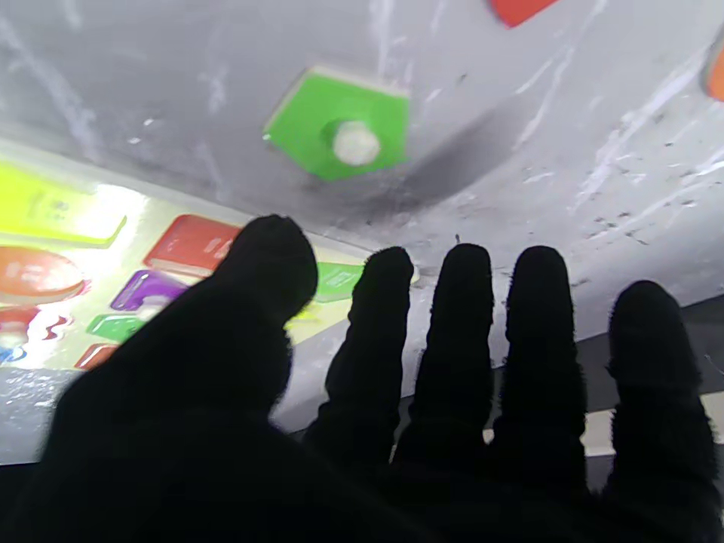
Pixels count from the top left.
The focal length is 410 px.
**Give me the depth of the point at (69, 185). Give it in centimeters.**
It's 14 centimeters away.

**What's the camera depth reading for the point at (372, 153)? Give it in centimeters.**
Maybe 13 centimeters.

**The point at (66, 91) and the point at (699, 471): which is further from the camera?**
The more distant is the point at (66, 91).

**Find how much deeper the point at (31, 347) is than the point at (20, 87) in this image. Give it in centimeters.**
It's 16 centimeters farther away.

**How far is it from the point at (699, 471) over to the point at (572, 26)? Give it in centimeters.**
The distance is about 11 centimeters.

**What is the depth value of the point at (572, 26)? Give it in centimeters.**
Estimated at 10 centimeters.

